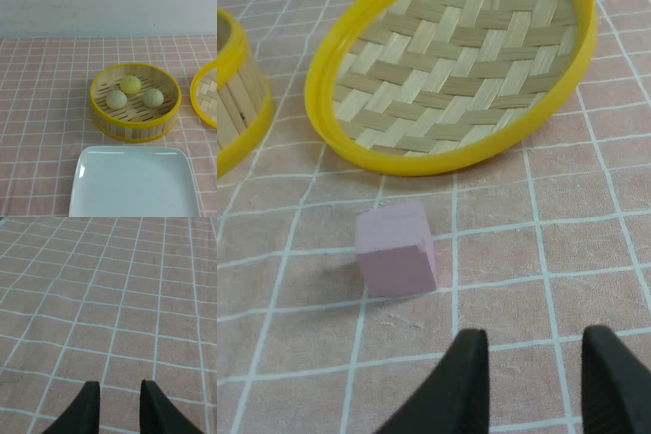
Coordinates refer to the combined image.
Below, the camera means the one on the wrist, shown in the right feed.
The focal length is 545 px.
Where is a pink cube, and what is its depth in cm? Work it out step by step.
Pixel: (395, 250)
Edge pixels: (386, 205), (402, 296)
Span in pixels = √((402 - 386)² + (296 - 205)²) = 92 px
Physical span ≈ 4.8 cm
Distance from the camera = focal length · physical span / span in pixels = 545 · 4.8 / 92 = 28.4 cm
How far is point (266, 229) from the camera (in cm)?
33.9
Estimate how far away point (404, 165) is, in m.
0.36
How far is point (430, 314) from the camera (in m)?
0.28
